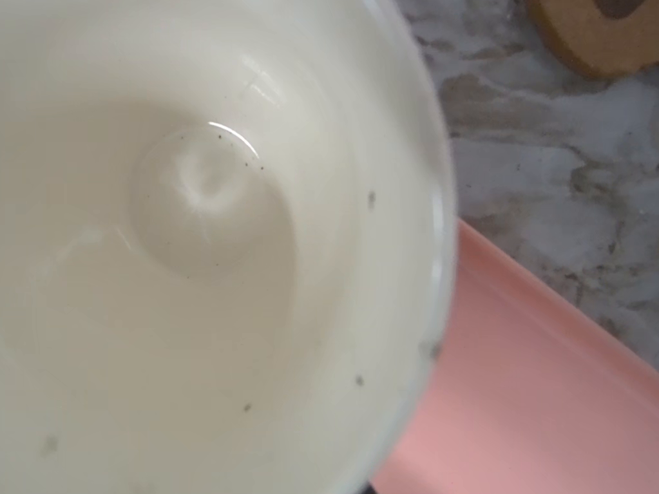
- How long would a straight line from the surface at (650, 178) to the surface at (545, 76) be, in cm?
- 5 centimeters
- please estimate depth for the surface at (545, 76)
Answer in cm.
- 16 centimeters
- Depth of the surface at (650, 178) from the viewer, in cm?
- 17 centimeters
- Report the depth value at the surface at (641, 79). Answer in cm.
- 16 centimeters
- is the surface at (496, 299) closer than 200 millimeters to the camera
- yes
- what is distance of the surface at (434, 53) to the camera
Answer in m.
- 0.15 meters
